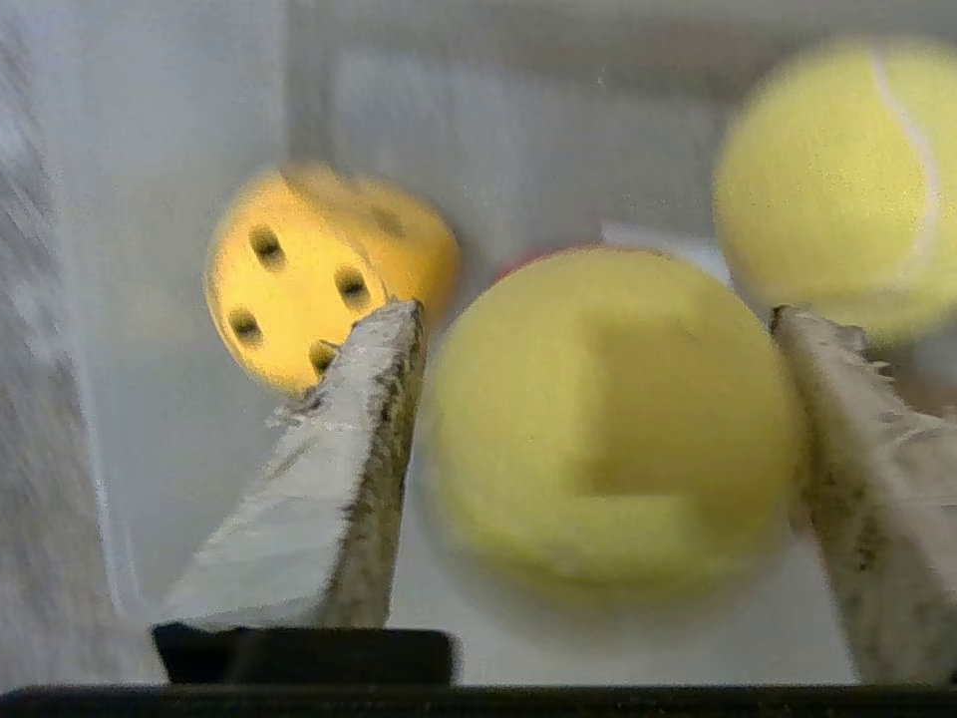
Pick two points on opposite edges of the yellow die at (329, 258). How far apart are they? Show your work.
Actual size ≈ 6.3 cm
Edges: (212, 319), (429, 207)
Size in pixels = √((429 - 212)² + (319 - 207)²) = 244 px
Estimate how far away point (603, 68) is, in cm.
17.4
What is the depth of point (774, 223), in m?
0.14
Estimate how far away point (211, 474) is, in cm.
23.8
